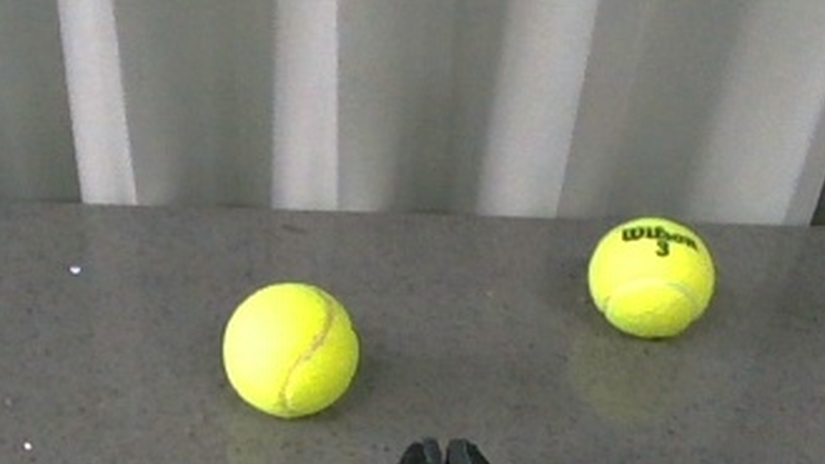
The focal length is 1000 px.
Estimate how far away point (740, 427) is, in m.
0.52
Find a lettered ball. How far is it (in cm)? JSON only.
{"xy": [650, 274], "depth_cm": 54.8}
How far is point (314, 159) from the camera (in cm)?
67.4
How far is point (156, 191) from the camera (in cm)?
68.5
